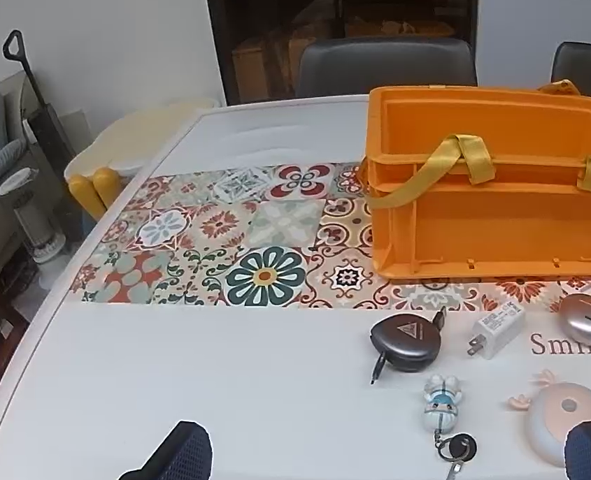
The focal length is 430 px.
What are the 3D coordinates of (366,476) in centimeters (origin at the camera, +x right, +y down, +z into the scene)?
(4.7, 17.6, 28.3)

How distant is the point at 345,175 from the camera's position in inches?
24.26

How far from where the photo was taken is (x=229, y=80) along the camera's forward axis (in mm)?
1487

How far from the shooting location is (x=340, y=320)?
16.08 inches

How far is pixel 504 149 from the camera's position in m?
0.488

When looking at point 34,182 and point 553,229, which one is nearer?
point 553,229

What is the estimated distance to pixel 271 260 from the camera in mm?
496

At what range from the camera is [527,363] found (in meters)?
0.327

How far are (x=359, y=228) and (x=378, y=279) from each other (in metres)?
0.091

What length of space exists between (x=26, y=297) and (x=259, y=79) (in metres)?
1.490

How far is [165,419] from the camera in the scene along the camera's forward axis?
356mm

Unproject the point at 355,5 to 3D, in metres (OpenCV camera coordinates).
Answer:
(0.193, -0.972, 1.572)

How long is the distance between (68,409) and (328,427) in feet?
0.914

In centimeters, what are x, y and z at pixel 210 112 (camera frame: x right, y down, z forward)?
(-20.2, -29.2, 94.2)

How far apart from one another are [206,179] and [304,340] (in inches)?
14.83

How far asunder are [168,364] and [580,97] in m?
0.563

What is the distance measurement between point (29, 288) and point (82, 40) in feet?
3.922

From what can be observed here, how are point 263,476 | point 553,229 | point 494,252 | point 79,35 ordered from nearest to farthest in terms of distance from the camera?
point 263,476, point 553,229, point 494,252, point 79,35

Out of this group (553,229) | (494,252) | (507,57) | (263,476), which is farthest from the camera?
(507,57)

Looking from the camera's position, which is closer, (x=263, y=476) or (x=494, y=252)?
(x=263, y=476)

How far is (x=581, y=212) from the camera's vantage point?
34.9cm

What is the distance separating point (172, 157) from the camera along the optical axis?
0.786 metres

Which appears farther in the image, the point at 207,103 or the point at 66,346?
the point at 207,103
